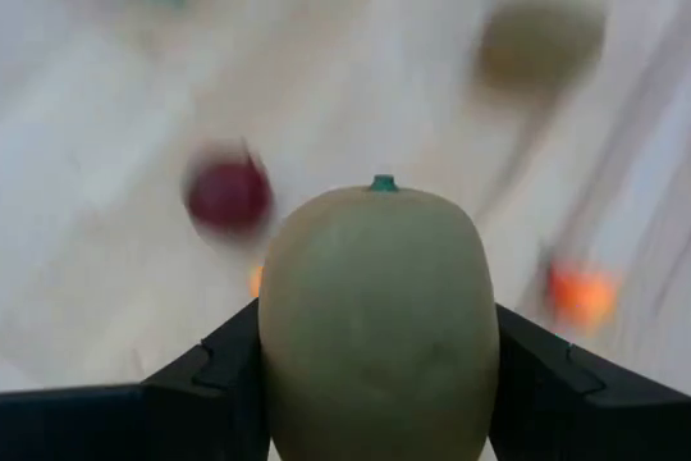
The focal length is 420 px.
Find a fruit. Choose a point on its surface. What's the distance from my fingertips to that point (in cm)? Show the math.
Where the fingertips would meet: pixel (371, 307), depth ≈ 11.0 cm
Fruit: pixel (379, 320), depth ≈ 7.5 cm
Ahead = object depth - fingertip depth = 7.5 - 11.0 = -3.5 cm
Right of the fingertips ≈ -0.2 cm
Down from the fingertips ≈ -0.3 cm
Distance = sqrt(ahead^2 + right^2 + down^2) = sqrt((-3.5)^2 + (-0.2)^2 + (-0.3)^2) = 3.5 cm
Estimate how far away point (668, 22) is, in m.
0.303
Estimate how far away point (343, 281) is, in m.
0.076
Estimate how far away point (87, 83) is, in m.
0.270
